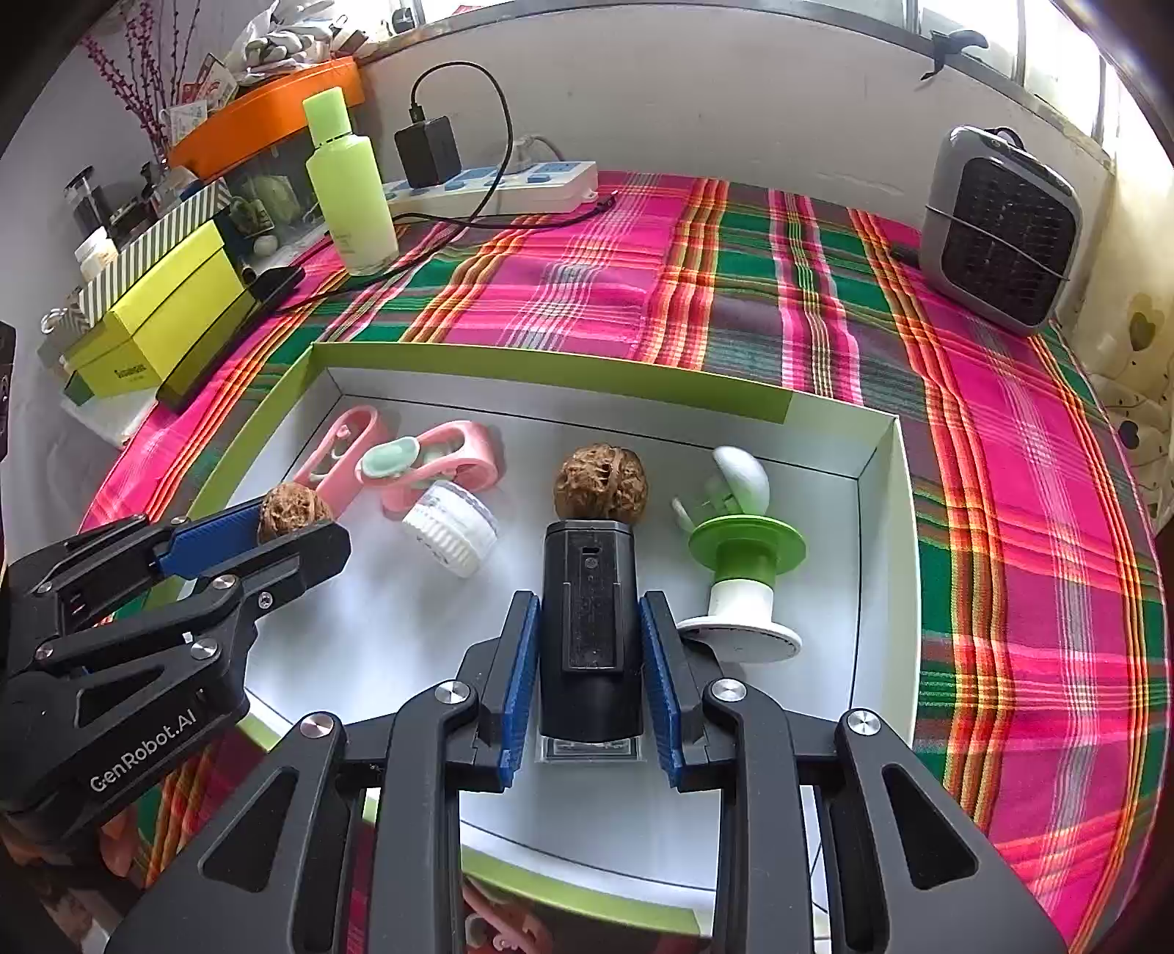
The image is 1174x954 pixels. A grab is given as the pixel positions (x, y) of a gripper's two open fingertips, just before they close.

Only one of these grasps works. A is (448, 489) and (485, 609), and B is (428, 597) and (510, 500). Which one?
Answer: B

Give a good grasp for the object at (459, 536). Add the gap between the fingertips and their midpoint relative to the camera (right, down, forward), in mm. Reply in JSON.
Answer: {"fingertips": [[383, 545], [554, 542]], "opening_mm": 60, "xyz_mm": [-39, 17, 142]}

